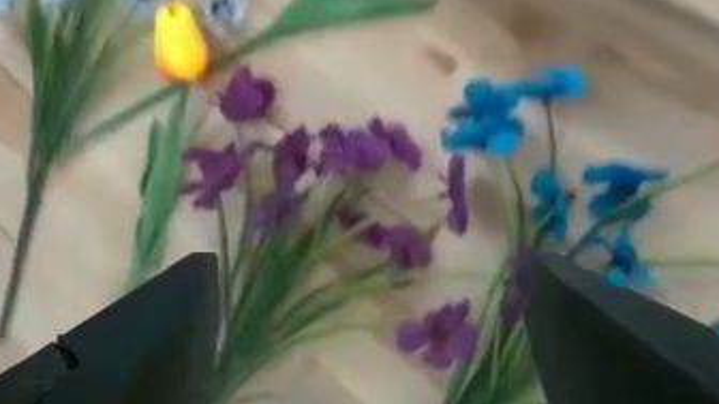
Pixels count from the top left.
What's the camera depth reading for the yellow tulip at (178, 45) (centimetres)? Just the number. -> 39.8
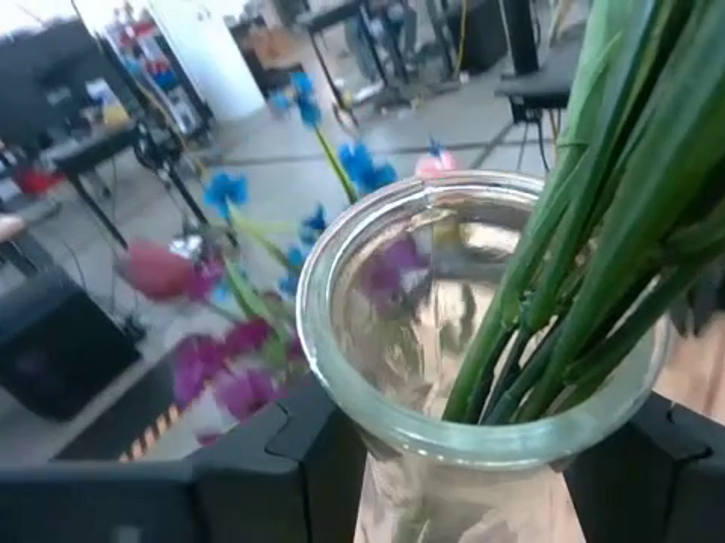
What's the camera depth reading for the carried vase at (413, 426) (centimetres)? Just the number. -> 6.2
